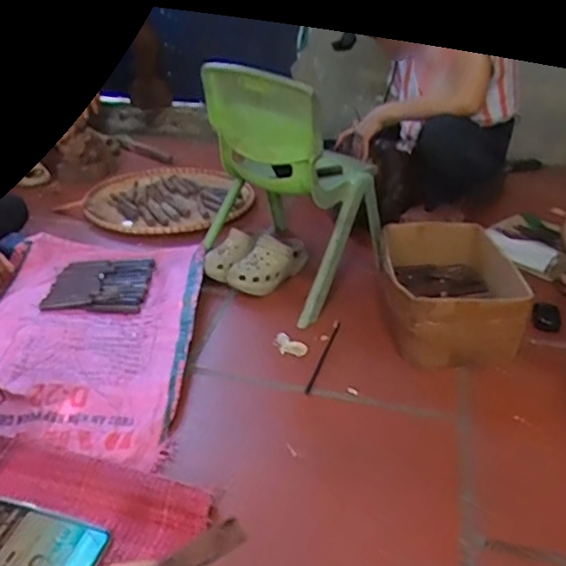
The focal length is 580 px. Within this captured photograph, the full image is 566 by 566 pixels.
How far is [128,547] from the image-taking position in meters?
0.780

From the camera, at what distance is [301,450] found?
0.945 m

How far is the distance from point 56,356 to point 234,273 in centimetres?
41.0

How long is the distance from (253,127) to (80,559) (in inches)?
31.26

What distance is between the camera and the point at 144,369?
3.478ft

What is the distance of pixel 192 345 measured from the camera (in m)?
1.136

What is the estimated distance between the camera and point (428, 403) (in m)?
1.060

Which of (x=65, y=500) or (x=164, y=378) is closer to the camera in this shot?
(x=65, y=500)

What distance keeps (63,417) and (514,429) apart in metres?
0.769

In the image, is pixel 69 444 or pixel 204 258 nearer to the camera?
pixel 69 444

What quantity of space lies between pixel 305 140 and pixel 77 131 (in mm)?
988

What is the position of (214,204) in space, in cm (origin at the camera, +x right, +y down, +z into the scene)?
(-19.5, -22.2, 164.0)

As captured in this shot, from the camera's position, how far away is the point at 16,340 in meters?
1.127

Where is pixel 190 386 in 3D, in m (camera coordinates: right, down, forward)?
(-0.170, 0.191, 1.069)

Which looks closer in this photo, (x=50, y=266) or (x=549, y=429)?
(x=549, y=429)

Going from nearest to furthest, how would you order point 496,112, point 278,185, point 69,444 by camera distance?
1. point 69,444
2. point 278,185
3. point 496,112

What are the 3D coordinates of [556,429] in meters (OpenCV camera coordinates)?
(0.460, 0.247, 0.975)

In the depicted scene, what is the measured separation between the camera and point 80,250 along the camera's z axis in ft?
4.724

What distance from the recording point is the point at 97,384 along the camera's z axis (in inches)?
40.59

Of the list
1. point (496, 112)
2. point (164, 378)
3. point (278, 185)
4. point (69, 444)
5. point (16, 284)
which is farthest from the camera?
point (496, 112)

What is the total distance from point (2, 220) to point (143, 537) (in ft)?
3.094

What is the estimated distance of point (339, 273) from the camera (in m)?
1.354

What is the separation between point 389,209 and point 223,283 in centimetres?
47.9
